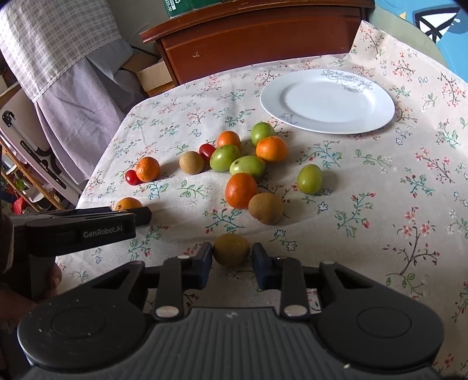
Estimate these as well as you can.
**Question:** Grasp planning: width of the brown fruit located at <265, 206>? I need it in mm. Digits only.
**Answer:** 29

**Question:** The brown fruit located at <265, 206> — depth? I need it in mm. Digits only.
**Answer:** 174

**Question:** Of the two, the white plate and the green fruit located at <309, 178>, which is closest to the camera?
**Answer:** green fruit

